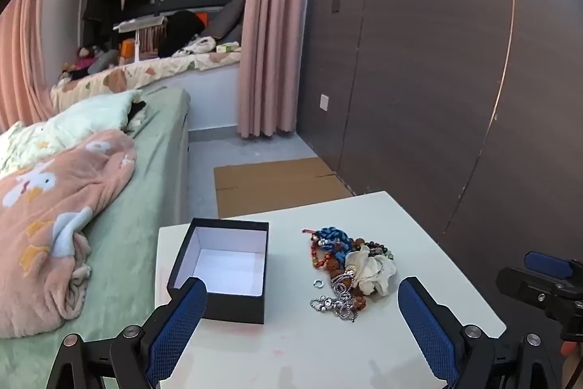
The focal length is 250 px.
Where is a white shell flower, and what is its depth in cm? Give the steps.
Position in the image: (373, 273)
Endpoints: (345, 259), (388, 282)
Size in pixels = √((388 - 345)² + (282 - 259)²) = 49 px
True size ≈ 6.2 cm
Depth = focal length · true size / size in pixels = 250 · 6.2 / 49 = 31.6 cm
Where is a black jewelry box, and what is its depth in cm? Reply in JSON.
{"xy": [223, 253], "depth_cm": 33.7}
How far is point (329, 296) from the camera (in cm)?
30.2
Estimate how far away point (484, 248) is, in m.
0.583
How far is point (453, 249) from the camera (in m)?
0.700
